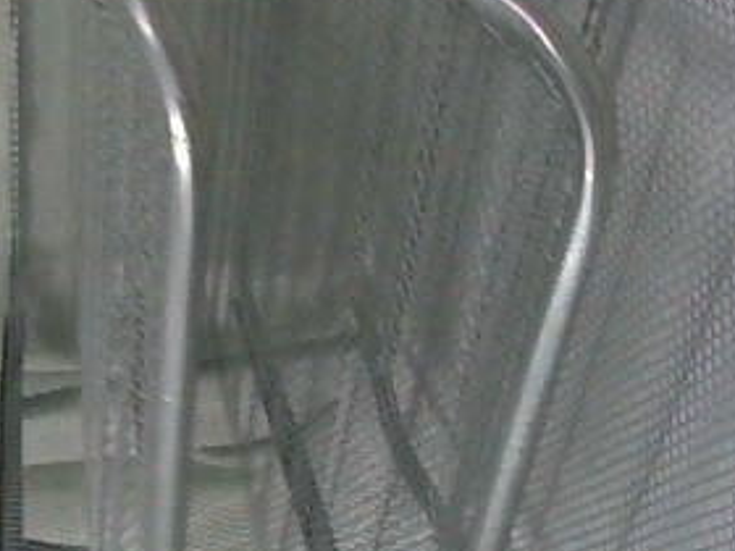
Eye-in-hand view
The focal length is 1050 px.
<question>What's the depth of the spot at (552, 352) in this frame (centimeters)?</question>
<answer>14.8 centimetres</answer>
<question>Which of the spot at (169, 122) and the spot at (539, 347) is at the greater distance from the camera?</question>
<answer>the spot at (539, 347)</answer>
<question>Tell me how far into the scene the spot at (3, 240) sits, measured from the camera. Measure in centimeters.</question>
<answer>50.3 centimetres</answer>
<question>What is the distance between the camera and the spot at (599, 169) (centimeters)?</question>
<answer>13.9 centimetres</answer>
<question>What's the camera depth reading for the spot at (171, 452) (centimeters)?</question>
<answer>14.4 centimetres</answer>
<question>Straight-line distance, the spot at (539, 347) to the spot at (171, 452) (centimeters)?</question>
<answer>5.3 centimetres</answer>
